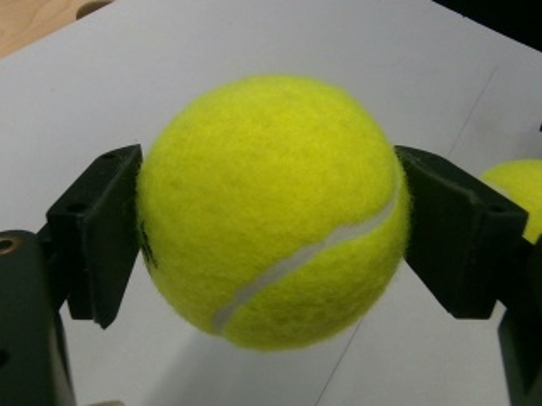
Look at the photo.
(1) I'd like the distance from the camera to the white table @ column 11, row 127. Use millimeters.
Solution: 222 millimeters
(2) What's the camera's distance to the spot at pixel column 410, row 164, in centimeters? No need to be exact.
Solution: 10 centimeters
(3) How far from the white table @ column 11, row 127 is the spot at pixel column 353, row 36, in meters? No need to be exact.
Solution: 0.29 meters
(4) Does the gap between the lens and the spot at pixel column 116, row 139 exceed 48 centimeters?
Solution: Nope
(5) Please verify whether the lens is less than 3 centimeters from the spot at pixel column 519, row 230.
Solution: Nope
